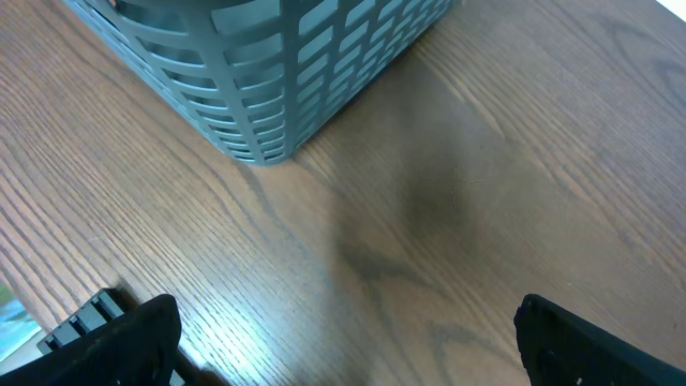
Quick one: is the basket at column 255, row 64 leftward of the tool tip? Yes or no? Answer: Yes
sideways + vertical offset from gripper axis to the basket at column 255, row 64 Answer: 4.1cm left / 5.5cm up
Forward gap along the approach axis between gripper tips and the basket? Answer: Approx. 9.6cm
